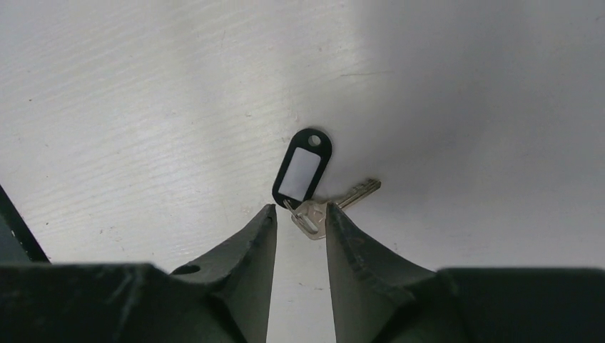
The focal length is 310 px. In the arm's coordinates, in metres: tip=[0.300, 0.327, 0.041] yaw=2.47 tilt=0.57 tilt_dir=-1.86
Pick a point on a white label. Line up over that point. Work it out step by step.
White label: at (301, 172)
Spot straight below the gripper: (310, 193)
Gap right in the image ≈ -0.004 m
Gap up in the image ≈ 0.012 m
Image right, in the arm's axes = (cos(yaw), sin(yaw)) = (cos(2.47), sin(2.47)) = (-0.783, 0.622)
Image up, in the arm's axes = (-sin(yaw), cos(yaw)) = (-0.622, -0.783)
Move = gap right × image right + gap up × image up = -0.004 × (-0.783, 0.622) + 0.012 × (-0.622, -0.783) = (-0.004, -0.012) m
Target = tip + move = (0.300, 0.327) + (-0.004, -0.012) = (0.296, 0.315) m
Distance to move = √((-0.004)² + (-0.012)²) = 0.013 m
Lined up before moving (within 0.02 m)? 0.013 < 0.02, so yes
